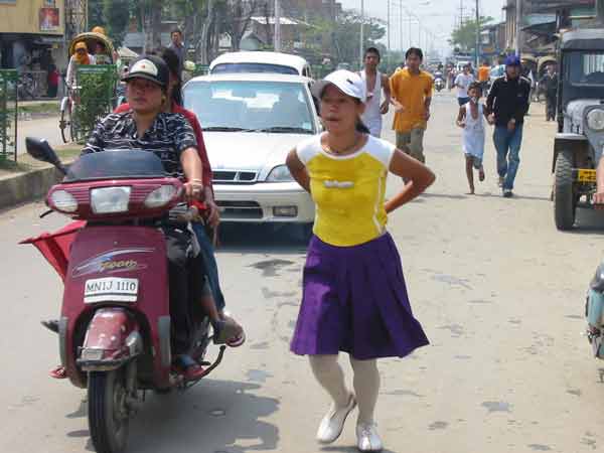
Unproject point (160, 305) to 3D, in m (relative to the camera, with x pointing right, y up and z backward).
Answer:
(-0.62, -0.34, -4.88)

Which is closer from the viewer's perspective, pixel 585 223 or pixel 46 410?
pixel 46 410

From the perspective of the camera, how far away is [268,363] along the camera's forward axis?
6.55 meters

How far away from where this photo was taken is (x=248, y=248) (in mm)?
10422

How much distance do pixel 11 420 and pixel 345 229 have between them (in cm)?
194

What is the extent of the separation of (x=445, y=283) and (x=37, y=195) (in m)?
6.45

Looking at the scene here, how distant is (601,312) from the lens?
573cm

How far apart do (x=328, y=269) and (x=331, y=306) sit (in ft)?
0.55

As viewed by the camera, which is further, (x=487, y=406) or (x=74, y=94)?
(x=74, y=94)

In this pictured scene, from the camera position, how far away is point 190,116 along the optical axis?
5.69m

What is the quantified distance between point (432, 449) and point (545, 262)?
202 inches

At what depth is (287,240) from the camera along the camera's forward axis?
10945mm

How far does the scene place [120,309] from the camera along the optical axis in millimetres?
4770

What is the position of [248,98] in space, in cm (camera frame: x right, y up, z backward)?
(-56, 133, -1163)

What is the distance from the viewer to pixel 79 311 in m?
4.77

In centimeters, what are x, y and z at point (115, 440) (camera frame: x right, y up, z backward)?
(-79, -91, -474)

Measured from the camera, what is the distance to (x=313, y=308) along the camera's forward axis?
192 inches

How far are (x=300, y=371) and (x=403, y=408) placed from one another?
2.71 ft

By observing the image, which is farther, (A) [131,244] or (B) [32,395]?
(B) [32,395]

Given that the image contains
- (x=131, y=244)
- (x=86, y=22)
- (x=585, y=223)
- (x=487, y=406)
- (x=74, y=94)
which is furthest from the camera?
(x=86, y=22)

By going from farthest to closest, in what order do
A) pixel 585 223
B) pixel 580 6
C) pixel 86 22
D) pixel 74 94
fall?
1. pixel 86 22
2. pixel 580 6
3. pixel 74 94
4. pixel 585 223

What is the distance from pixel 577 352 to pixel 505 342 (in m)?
0.46

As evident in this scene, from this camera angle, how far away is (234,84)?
463 inches
